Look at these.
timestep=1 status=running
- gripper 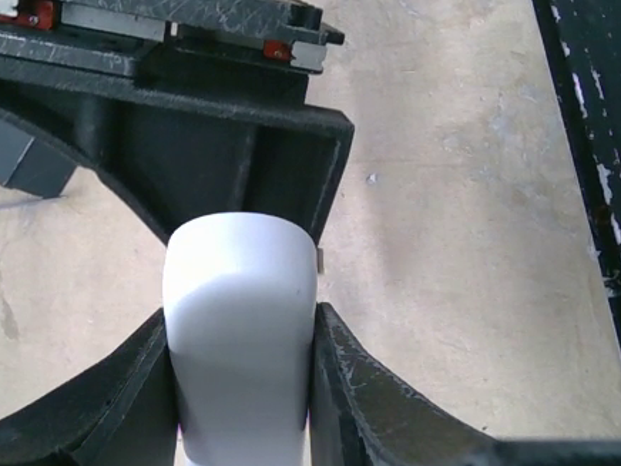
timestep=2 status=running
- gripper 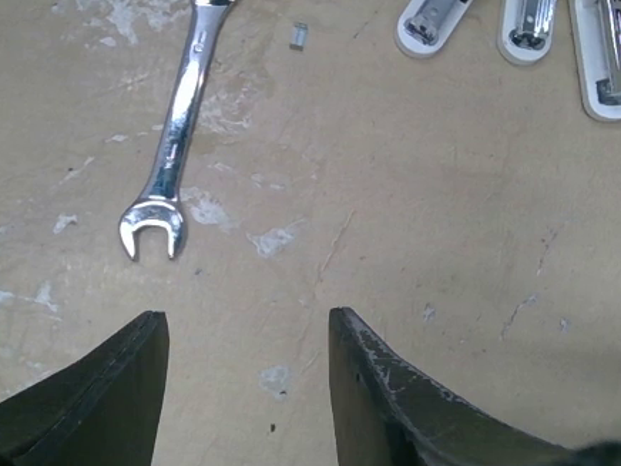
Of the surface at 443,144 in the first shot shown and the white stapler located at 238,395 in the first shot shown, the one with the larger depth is the surface at 443,144 in the first shot shown.
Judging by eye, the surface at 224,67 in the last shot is 32.0cm from the camera.
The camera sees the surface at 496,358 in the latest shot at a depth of 31.8cm.
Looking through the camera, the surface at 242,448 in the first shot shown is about 13.3cm away.
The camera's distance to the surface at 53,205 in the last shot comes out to 30.5cm.
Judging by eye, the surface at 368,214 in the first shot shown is 32.6cm from the camera.
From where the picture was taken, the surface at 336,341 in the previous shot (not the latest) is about 11.6cm away.
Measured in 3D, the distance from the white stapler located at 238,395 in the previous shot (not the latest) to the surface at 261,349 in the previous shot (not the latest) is 1.3cm.
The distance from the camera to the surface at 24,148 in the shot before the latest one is 38.3cm.
